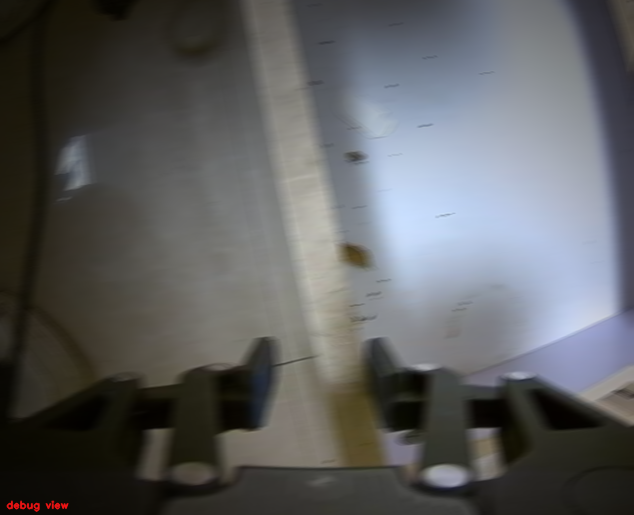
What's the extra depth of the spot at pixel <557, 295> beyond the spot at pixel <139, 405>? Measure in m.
0.258 m
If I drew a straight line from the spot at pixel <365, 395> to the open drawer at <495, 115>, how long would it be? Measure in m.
0.277 m
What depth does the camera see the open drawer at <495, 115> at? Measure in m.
0.315 m
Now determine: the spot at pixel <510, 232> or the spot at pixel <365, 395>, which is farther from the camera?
the spot at pixel <510, 232>
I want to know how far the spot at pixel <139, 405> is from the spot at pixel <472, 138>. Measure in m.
0.305 m
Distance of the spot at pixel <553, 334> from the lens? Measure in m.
0.344 m
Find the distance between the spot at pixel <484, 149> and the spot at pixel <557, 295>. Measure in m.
0.147 m
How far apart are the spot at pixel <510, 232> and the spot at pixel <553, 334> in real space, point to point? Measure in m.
0.107 m
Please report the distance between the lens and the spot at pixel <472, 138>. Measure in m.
0.313 m
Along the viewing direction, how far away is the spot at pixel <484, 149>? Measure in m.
0.316 m
